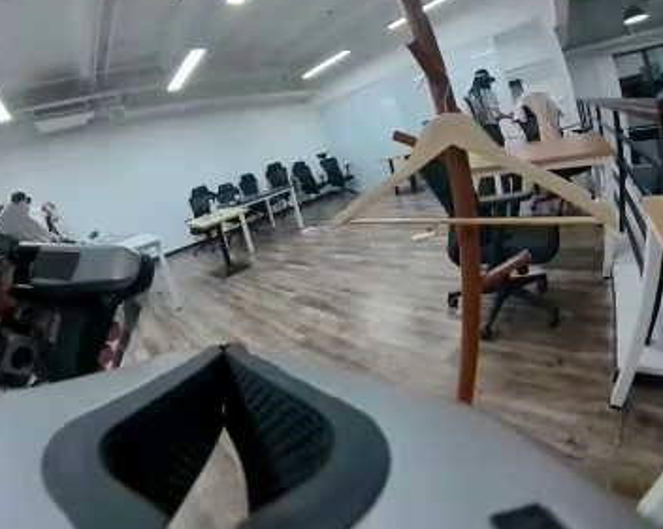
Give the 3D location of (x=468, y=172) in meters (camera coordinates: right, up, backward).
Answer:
(0.209, 0.127, -0.421)

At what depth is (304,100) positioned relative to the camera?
6.044 metres

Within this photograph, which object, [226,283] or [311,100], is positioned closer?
[226,283]

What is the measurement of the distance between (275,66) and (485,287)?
5.976 meters

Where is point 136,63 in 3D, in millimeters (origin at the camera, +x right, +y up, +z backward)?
(-2945, 3238, -3077)

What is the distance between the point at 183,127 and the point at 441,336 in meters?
5.079

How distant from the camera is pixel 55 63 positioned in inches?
74.63

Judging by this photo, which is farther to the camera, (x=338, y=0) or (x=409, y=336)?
(x=338, y=0)

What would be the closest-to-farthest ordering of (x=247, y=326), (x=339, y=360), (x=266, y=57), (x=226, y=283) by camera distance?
1. (x=339, y=360)
2. (x=247, y=326)
3. (x=226, y=283)
4. (x=266, y=57)

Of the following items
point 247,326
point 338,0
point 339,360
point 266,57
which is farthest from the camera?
point 266,57

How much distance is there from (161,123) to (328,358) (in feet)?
15.854

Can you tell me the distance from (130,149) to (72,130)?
109.5cm

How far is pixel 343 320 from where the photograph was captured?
1990mm

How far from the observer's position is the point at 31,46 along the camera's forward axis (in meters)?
1.376

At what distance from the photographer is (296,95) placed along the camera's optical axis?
5768 mm

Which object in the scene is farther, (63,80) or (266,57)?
(266,57)

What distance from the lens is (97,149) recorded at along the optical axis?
10.925ft

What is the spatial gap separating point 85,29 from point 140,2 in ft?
2.455

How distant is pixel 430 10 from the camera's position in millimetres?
3933

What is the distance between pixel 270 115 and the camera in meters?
5.470

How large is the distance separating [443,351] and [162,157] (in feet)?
16.068

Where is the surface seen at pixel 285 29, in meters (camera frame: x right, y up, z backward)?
(-0.527, 4.131, -4.008)

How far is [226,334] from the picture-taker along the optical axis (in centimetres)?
202.5
